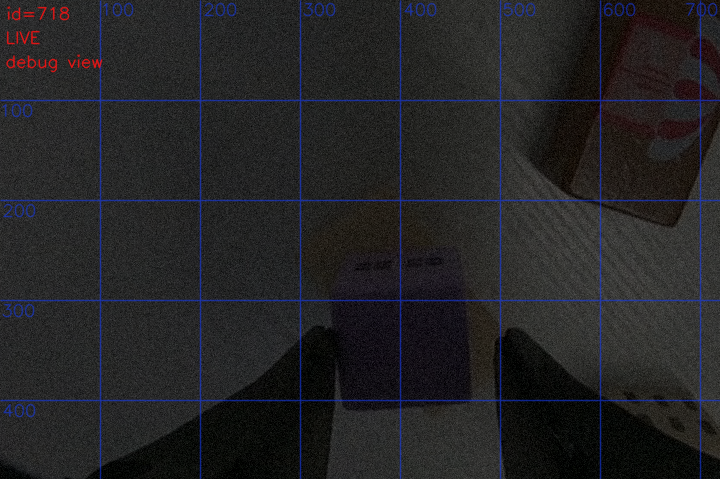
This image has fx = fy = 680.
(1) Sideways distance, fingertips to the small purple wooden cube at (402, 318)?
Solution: 0.2 cm to the left.
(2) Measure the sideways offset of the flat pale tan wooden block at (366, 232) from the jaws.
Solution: 1.2 cm to the left.
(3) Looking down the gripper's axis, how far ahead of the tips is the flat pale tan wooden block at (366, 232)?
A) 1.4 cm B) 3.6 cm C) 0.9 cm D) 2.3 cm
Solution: B
